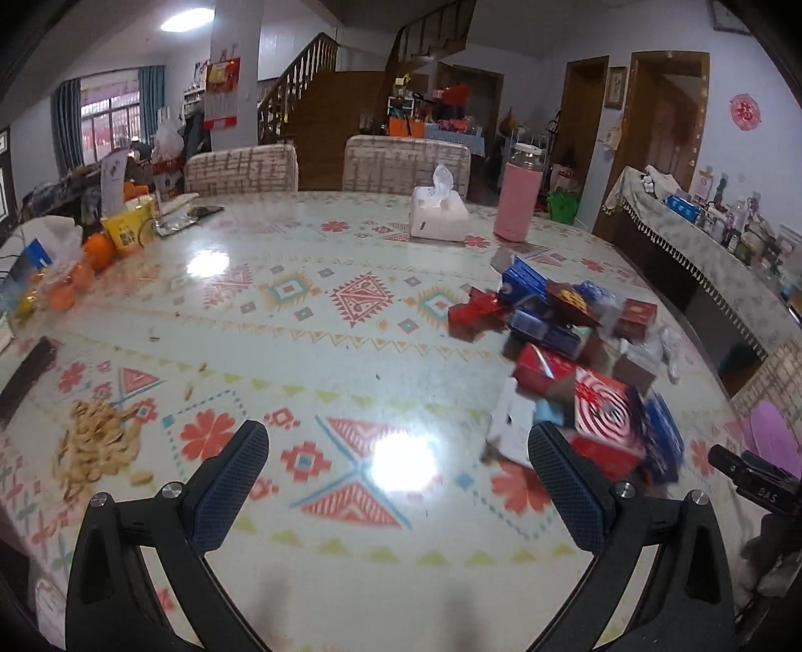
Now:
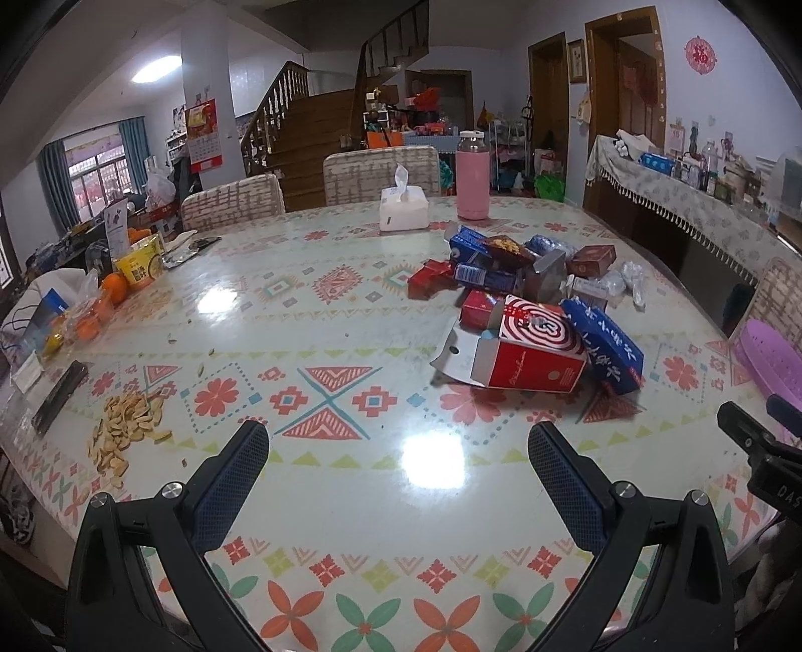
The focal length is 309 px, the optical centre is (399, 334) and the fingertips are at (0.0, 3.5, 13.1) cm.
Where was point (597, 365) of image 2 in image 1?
[648, 457]
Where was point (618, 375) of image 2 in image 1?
[665, 470]
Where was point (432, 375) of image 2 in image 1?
[482, 449]
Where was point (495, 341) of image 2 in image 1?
[573, 434]
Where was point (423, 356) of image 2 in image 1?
[471, 422]
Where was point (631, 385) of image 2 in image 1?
[672, 477]
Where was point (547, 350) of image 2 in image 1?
[616, 446]
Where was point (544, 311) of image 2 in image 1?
[611, 393]
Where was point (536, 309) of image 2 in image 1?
[605, 391]
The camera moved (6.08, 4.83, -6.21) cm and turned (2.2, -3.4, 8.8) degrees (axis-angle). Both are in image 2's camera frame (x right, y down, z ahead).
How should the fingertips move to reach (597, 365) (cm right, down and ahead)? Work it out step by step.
In image 1: (648, 457)
Lens distortion: too large to triangulate
Estimated depth: about 22.0 cm
Right of the camera: about 16.6 cm
Down from the camera: about 2.7 cm
From the fingertips = (right, down, depth) - fingertips = (16.6, 2.7, 22.0) - (0.0, 3.5, 13.1) = (16.6, -0.8, 8.9) cm
Between the fingers? no
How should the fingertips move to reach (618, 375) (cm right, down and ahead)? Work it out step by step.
In image 1: (665, 470)
Lens distortion: too large to triangulate
Estimated depth: about 20.8 cm
Right of the camera: about 18.3 cm
Down from the camera: about 3.4 cm
From the fingertips = (right, down, depth) - fingertips = (18.3, 3.4, 20.8) - (0.0, 3.5, 13.1) = (18.3, -0.1, 7.7) cm
Between the fingers? no
